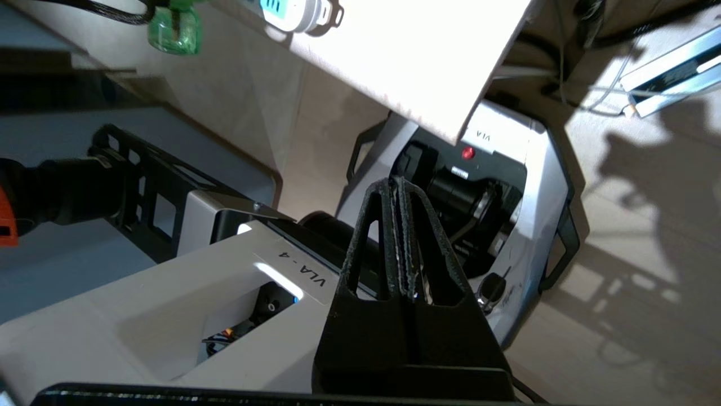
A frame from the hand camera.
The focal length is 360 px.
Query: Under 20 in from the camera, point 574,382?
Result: No
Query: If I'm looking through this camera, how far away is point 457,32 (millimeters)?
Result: 296
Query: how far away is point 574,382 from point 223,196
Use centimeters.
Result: 116.1
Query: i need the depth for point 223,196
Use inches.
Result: 17.3
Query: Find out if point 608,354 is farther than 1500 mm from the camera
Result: No
